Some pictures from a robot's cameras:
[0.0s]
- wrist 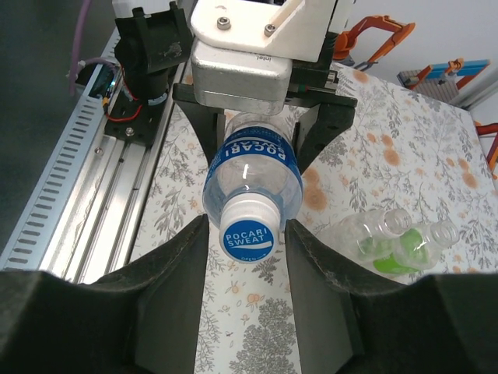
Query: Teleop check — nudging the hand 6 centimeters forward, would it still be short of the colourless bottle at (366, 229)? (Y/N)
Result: Y.
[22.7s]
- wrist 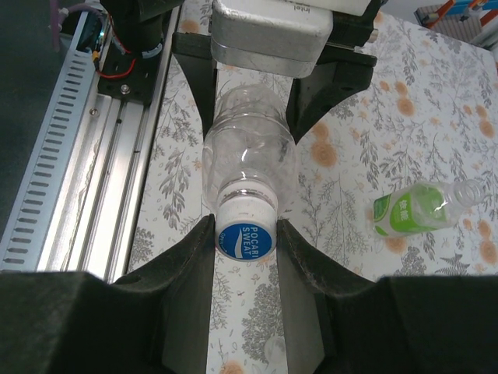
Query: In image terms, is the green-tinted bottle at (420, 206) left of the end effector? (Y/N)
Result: N.
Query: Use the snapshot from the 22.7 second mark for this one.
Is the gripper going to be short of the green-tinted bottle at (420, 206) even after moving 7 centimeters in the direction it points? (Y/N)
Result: Y.
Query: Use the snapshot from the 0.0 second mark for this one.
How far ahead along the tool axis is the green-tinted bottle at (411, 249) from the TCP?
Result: Roughly 10.1 centimeters.
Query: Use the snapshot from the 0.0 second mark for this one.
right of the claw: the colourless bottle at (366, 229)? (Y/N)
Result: Y.
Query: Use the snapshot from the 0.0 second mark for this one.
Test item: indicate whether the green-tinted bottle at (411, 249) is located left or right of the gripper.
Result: That's right.
